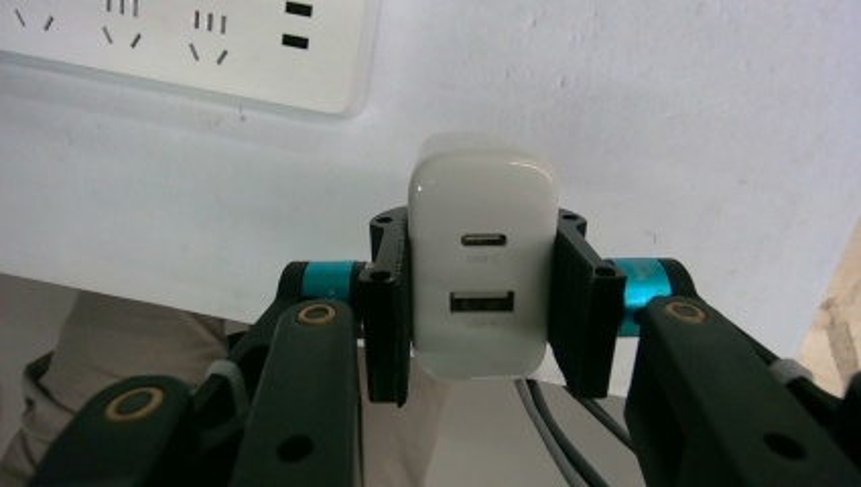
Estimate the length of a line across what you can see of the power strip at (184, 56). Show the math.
True size ≈ 15.7 cm
Edges: (39, 56), (368, 56)
Size in the image = 368 - 39 = 329 px
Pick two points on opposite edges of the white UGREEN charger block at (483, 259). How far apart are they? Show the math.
True size ≈ 5.8 cm
Edges: (483, 138), (483, 376)
Size in the image = 376 - 138 = 238 px
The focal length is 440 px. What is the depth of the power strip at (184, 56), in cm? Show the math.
Depth = focal length × true size / size in the image = 440 × 15.7 / 329 = 21.0 cm
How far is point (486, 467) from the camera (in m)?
1.053
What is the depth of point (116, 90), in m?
0.240
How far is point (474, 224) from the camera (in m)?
0.096
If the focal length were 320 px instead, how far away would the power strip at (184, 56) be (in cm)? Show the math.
Depth = focal length × true size / size in the image = 320 × 15.7 / 329 = 15.3 cm
